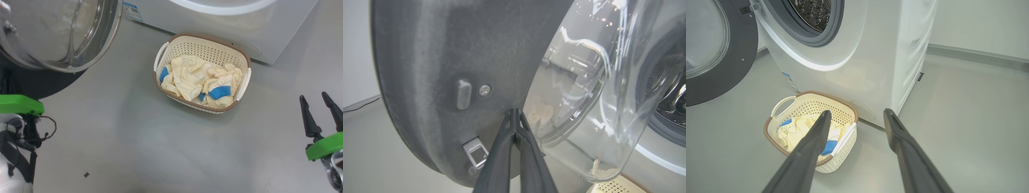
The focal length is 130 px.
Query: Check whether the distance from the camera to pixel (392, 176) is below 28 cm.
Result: no
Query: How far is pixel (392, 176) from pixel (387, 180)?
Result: about 1.5 cm
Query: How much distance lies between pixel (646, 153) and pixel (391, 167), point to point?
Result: about 84.5 cm
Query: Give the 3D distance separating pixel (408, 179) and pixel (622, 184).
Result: about 73.2 cm
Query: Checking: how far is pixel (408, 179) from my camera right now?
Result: about 44.8 cm
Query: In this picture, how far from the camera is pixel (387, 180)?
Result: about 43.0 cm
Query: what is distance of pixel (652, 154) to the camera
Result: about 37.6 cm
